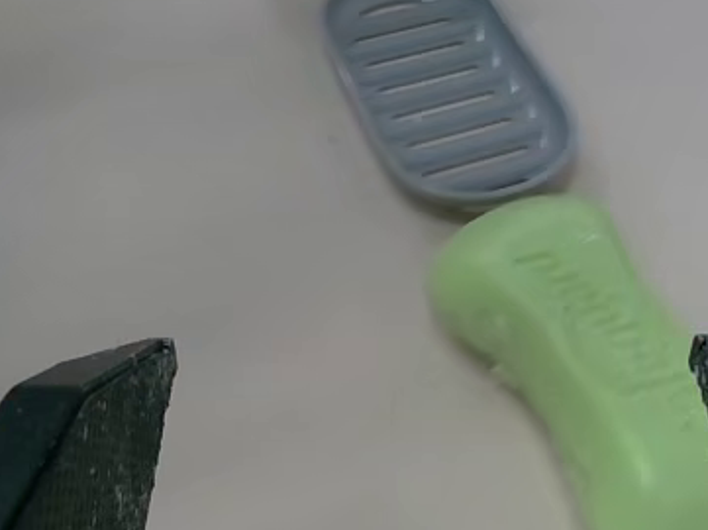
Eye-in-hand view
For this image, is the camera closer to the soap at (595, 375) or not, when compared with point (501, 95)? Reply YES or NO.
YES.
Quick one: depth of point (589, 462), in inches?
5.4 in.
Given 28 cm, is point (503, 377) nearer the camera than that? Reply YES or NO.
YES.
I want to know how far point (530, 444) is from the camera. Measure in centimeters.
15.2 cm.
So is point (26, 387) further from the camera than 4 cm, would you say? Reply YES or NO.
YES.
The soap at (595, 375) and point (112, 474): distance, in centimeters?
9.6 cm.
